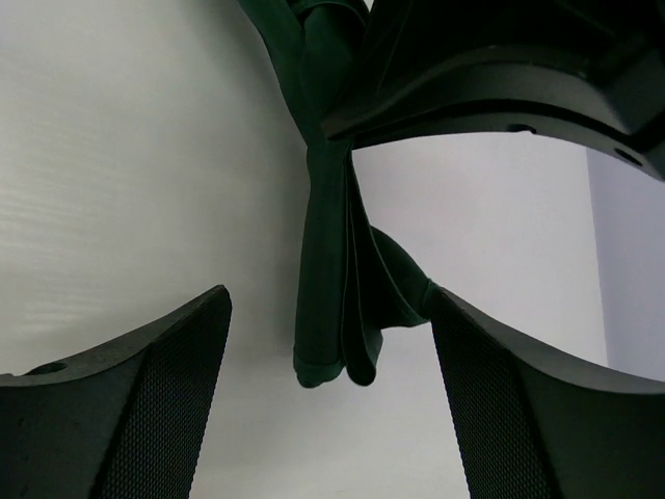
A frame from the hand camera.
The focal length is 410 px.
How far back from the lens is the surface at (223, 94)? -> 0.21 metres.
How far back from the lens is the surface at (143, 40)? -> 0.19 metres.
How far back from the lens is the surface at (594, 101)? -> 0.08 metres.
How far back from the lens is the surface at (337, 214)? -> 0.17 metres.
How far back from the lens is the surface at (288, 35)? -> 0.17 metres.
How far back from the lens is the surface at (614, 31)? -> 0.07 metres.
